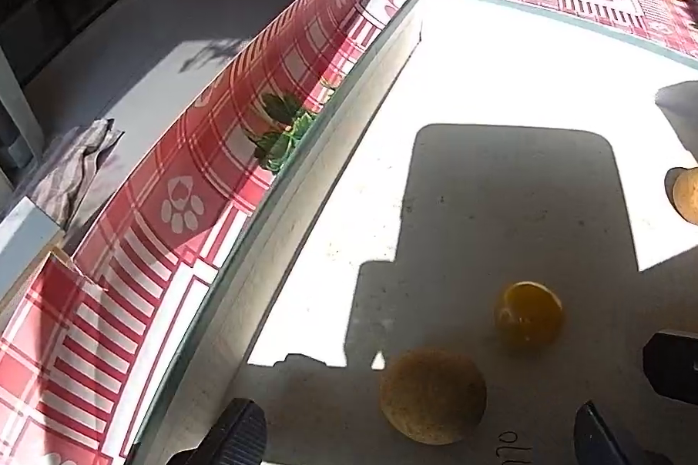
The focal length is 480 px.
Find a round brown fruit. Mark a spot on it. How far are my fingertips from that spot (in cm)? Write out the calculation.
Where the fingertips would meet: at (418, 401), depth ≈ 13.1 cm
Round brown fruit: at (434, 392), depth ≈ 11.4 cm
Forward = object depth − fingertip depth = 11.4 − 13.1 = -1.7 cm
Right of the fingertips ≈ 0.4 cm
Down from the fingertips ≈ -0.7 cm
Straight-line distance = √(forward² + right² + down²) = √((-1.7)² + 0.4² + (-0.7)²) = 1.9 cm
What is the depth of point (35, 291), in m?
0.09
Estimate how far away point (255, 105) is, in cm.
16.8
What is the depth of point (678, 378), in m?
0.12
